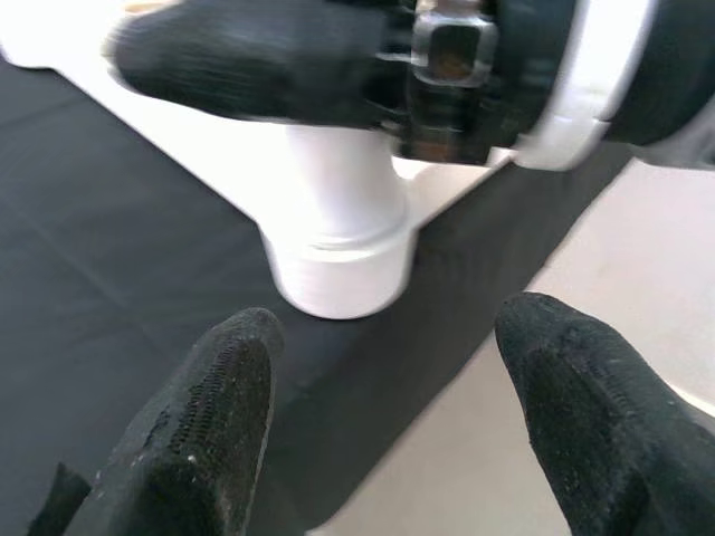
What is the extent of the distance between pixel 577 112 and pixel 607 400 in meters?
0.056

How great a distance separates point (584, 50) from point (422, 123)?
0.032 metres

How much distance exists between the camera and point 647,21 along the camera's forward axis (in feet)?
0.266

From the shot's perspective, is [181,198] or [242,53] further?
[181,198]

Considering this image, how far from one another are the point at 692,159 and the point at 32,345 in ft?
0.705

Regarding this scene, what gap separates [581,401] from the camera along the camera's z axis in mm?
68

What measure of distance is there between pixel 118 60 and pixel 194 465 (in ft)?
0.253

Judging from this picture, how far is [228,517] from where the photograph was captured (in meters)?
0.065

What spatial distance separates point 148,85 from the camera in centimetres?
9.1

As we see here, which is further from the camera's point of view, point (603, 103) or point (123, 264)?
point (123, 264)

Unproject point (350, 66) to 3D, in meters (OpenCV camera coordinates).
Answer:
(-0.002, -0.038, 0.086)

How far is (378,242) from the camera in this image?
0.511 ft

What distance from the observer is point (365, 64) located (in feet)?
0.281

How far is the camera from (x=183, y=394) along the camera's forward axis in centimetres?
6.8

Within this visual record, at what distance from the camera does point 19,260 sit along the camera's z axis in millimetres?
191

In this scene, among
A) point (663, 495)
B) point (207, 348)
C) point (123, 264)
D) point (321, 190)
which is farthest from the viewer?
point (123, 264)

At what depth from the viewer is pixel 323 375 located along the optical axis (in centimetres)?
16.7

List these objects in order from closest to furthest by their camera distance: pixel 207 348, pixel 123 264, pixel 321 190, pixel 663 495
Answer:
pixel 663 495
pixel 207 348
pixel 321 190
pixel 123 264

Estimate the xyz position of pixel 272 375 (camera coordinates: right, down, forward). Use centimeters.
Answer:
(-1.8, 2.2, 9.1)

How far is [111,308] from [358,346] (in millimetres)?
98

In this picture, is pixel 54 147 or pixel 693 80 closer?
pixel 693 80

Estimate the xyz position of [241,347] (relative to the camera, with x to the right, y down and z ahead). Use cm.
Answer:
(-2.1, 1.5, 8.2)

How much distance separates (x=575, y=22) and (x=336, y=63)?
4.3 centimetres
